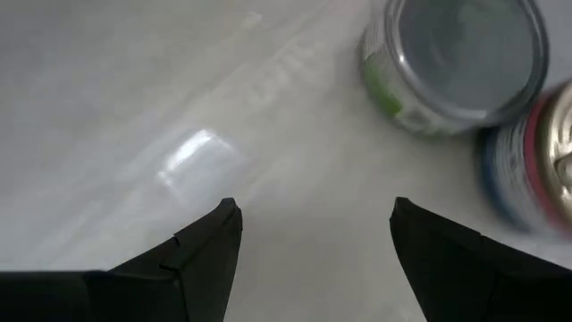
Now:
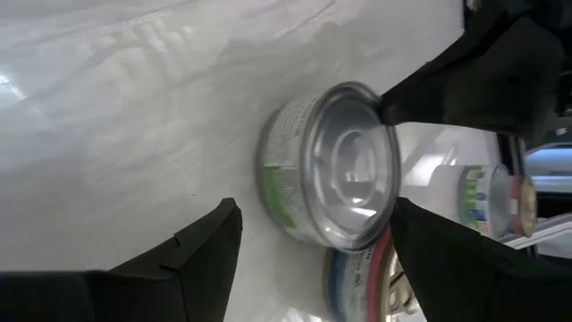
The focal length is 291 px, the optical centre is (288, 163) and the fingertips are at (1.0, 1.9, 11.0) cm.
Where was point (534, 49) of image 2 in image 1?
out of view
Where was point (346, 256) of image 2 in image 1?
[495, 142]
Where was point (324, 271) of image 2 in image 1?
[475, 166]
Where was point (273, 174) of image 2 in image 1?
[371, 64]
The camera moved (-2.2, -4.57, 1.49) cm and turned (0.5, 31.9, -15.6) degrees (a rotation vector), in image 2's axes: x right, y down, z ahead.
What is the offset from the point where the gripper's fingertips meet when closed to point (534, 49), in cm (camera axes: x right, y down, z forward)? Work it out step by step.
In image 1: out of view, so can't triangulate
Estimated depth ≈ 12.2 cm
Right of the camera ≈ 10.5 cm
Down from the camera ≈ -4.8 cm
Offset = (right, down, depth) − fingertips = (10.5, -4.8, 12.2) − (1.0, 1.9, 11.0) = (9.5, -6.7, 1.2) cm
Between the fingers? no
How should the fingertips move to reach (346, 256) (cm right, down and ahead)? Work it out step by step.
In image 1: (495, 142)
Lens distortion: small
Without the rotation = (495, 142) rotated by (-0.5, -31.9, 15.6) degrees = (306, 174)
Parallax in y = 174 − 256 = -82 px
Pixels from centre = 174 − 163 = 11 px
Depth = (focal length × move down − pixels from centre × move ahead) / parallax = (291 × (-4.57) − 11 × 1.49) / (-82) = (-1329.87 − 16.39) / (-82) = -1346.26 / (-82) = 16.4 cm
Right of the camera = (x − centre x) × depth / focal length = (346 − 288) × 16.4 / 291 = 3.3 cm
Down from the camera = (y − centre y) × depth / focal length = (256 − 163) × 16.4 / 291 = 5.2 cm
Offset = (right, down, depth) − fingertips = (3.3, 5.2, 16.4) − (1.0, 1.9, 11.0) = (2.3, 3.3, 5.4) cm
Between the fingers? no
